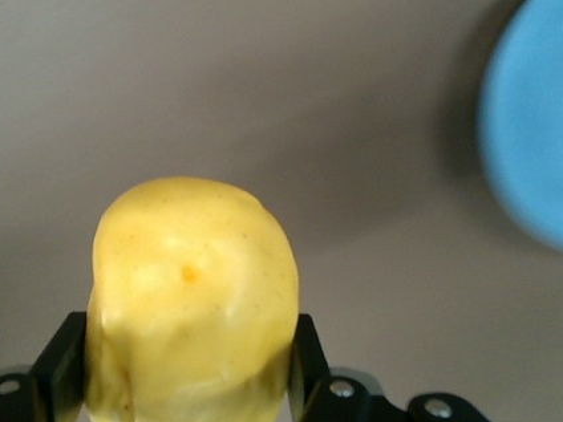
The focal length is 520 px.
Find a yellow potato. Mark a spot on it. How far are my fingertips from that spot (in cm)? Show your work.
Where the fingertips would meet: at (192, 337), depth ≈ 16.4 cm
Yellow potato: at (191, 311), depth ≈ 13.4 cm
Ahead = object depth - fingertip depth = 13.4 - 16.4 = -3.0 cm
Right of the fingertips ≈ 0.2 cm
Down from the fingertips ≈ -1.8 cm
Total distance = sqrt(ahead^2 + right^2 + down^2) = sqrt((-3.0)^2 + 0.2^2 + (-1.8)^2) = 3.5 cm
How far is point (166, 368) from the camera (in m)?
0.131
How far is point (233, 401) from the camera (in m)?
0.135
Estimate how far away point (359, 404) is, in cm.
10.9
